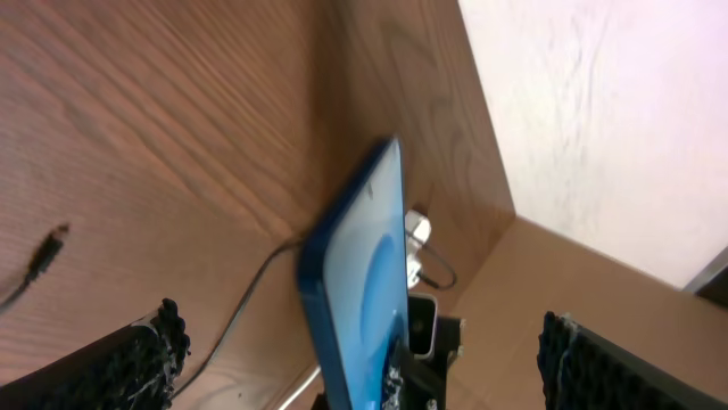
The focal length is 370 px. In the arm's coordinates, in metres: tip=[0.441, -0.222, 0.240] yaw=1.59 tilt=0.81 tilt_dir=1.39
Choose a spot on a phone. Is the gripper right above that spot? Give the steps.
Phone: at (353, 268)
Spot straight below the gripper: (338, 315)
Offset right in the picture: about 0.010 m
Offset up in the picture: about 0.006 m
Picture right, in the arm's axes = (cos(yaw), sin(yaw)) = (cos(1.59), sin(1.59)) = (-0.019, 1.000)
Picture up, in the arm's axes = (-sin(yaw), cos(yaw)) = (-1.000, -0.019)
Move = offset right * picture right + offset up * picture up = 0.010 * (-0.019, 1.000) + 0.006 * (-1.000, -0.019) = (-0.006, 0.010) m
Goal = tip + move = (0.441, -0.222) + (-0.006, 0.010) = (0.435, -0.212) m
Distance to move = sqrt((-0.006)^2 + 0.010^2) = 0.012 m
Lined up (within 0.02 m)? 0.012 < 0.02, so yes
